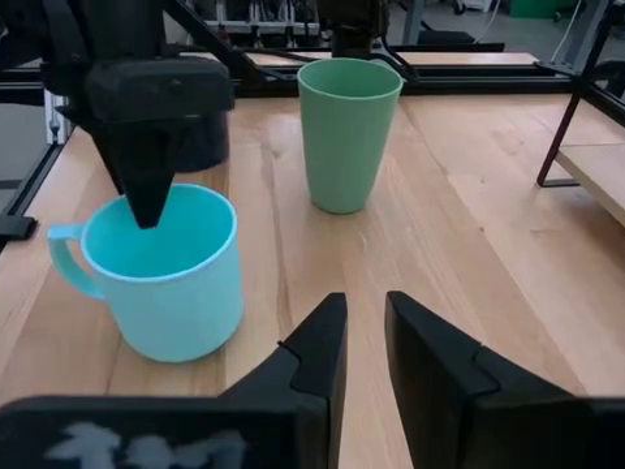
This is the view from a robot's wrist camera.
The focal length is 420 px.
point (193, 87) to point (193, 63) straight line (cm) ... 1
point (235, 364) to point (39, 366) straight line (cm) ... 13
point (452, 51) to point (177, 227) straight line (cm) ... 69
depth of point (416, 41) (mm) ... 2439
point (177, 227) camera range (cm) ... 29
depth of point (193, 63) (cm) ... 18
